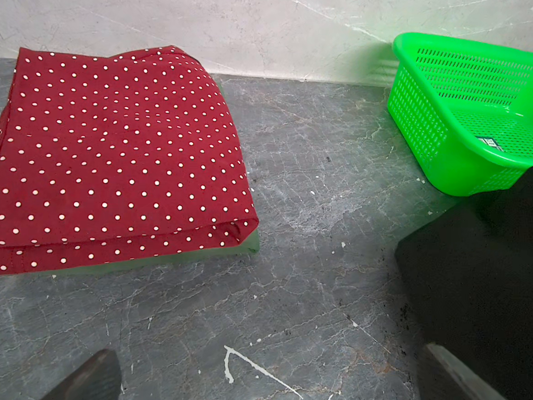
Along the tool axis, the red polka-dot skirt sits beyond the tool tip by 16 centimeters.
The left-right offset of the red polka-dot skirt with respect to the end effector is 12 centimeters to the left.
